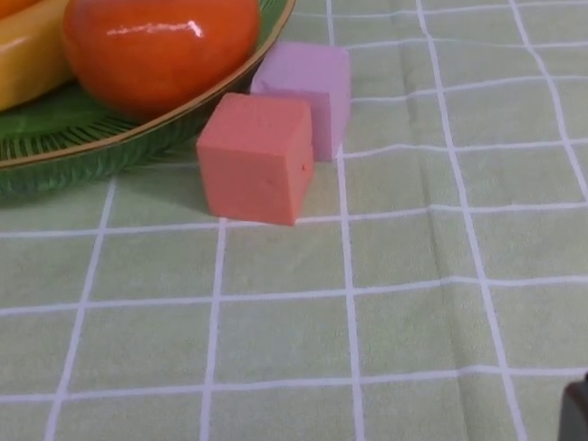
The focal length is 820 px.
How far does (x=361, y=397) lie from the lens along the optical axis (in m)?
0.258

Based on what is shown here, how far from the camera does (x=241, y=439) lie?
0.820ft

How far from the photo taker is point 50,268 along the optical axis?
312mm

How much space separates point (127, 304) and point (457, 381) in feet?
0.391

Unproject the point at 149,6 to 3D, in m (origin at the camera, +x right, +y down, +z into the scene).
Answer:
(-0.057, -0.084, 0.325)

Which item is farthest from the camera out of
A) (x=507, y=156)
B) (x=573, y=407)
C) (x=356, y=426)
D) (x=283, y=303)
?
(x=507, y=156)

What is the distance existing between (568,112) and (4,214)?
242mm

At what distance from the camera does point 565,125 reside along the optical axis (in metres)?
0.352

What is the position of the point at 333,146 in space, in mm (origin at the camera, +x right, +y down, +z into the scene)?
(17, -31, 346)

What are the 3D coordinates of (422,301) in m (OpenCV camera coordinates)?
(0.045, 0.028, 0.285)

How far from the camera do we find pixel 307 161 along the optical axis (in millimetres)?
327

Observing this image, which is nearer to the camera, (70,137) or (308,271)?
(308,271)

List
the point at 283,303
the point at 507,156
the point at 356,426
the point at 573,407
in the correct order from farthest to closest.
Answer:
1. the point at 507,156
2. the point at 283,303
3. the point at 356,426
4. the point at 573,407

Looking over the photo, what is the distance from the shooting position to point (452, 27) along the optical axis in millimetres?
419

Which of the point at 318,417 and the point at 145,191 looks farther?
the point at 145,191

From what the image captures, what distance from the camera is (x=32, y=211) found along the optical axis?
1.103ft

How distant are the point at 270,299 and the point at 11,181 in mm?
110

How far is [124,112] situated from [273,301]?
118mm

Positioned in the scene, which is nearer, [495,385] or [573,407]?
[573,407]

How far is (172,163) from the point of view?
0.353 metres

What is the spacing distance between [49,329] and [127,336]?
0.029m

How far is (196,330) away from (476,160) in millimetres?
137

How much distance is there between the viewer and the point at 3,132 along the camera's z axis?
375mm
